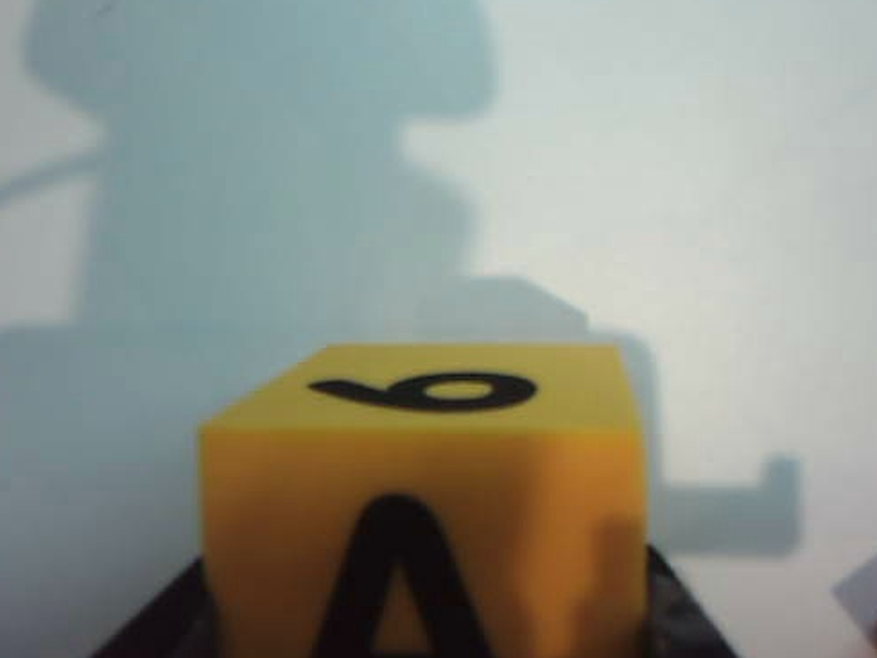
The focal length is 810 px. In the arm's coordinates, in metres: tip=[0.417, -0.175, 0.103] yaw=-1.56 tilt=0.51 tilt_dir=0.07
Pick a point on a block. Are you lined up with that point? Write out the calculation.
Block: pixel (424, 508)
Where the gripper would land: (434, 575)
Offset right in the picture ≈ -0.001 m
Offset up in the picture ≈ 0.010 m
Picture right, in the arm's axes = (cos(yaw), sin(yaw)) = (cos(-1.56), sin(-1.56)) = (0.011, -1.000)
Picture up, in the arm's axes = (-sin(yaw), cos(yaw)) = (1.000, 0.011)
Move = offset right × picture right + offset up × picture up = -0.001 × (0.011, -1.000) + 0.010 × (1.000, 0.011) = (0.010, 0.001) m
New position = tip + move = (0.417, -0.175) + (0.010, 0.001) = (0.427, -0.174) m
Distance to move = √(0.010² + 0.001²) = 0.010 m
Lined up (within 0.02 m)? 0.010 < 0.02, so yes
